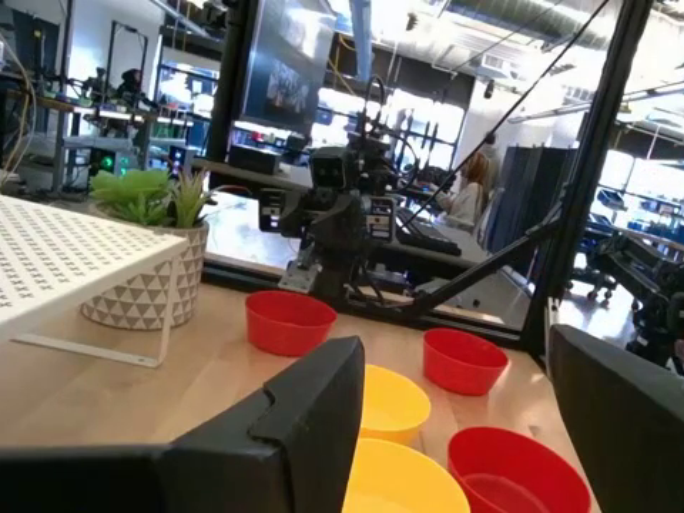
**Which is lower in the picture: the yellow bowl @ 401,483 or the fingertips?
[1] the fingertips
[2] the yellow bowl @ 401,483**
[2]

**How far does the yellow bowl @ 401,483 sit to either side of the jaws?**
Left: 1.8 centimetres

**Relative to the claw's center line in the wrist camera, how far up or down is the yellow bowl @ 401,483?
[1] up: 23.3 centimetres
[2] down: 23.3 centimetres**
[2]

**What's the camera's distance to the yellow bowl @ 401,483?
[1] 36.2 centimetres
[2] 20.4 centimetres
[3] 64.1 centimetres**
[1]

